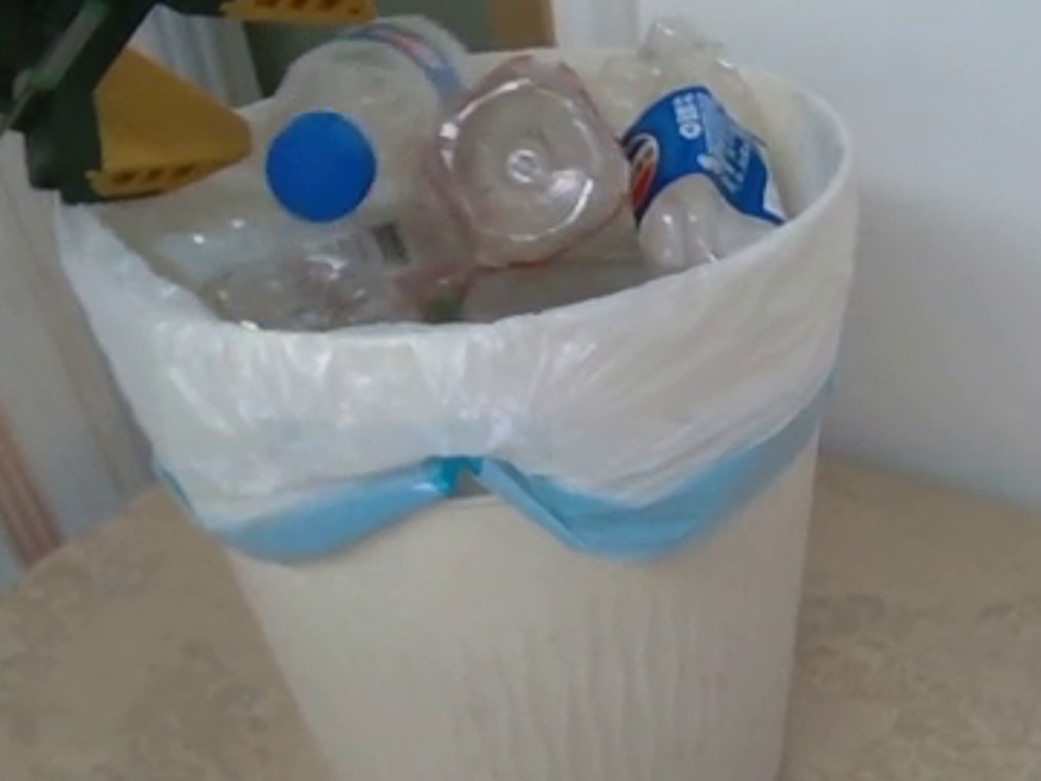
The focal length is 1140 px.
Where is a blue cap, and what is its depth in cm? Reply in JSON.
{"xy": [316, 169], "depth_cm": 34.2}
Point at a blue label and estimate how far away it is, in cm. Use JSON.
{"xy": [683, 134], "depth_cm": 39.6}
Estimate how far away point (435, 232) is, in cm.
36.4
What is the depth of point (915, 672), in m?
0.599
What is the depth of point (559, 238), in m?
0.366
